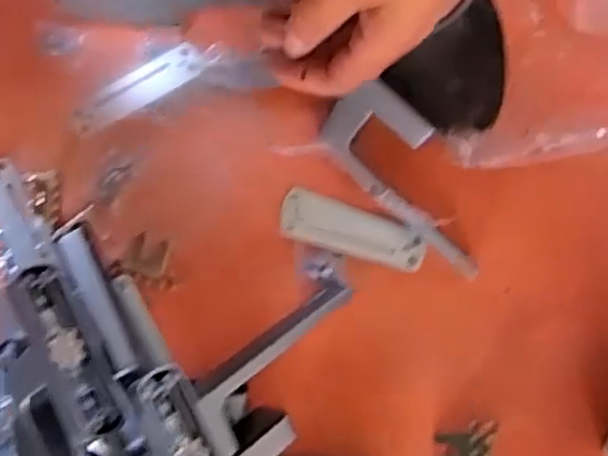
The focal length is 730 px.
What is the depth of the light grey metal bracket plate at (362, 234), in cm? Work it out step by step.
Endpoints: (280, 207), (424, 257)
Actual size ≈ 10.1 cm
Apparent size = sqrt((424 - 280)^2 + (257 - 207)^2) = 152 px
Distance = focal length * actual size / apparent size = 730 * 10.1 / 152 = 48.5 cm
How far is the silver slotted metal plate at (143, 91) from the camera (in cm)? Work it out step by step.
Endpoints: (79, 123), (207, 53)
Actual size ≈ 10.0 cm
Apparent size = sqrt((207 - 79)^2 + (123 - 53)^2) = 146 px
Distance = focal length * actual size / apparent size = 730 * 10.0 / 146 = 50.0 cm
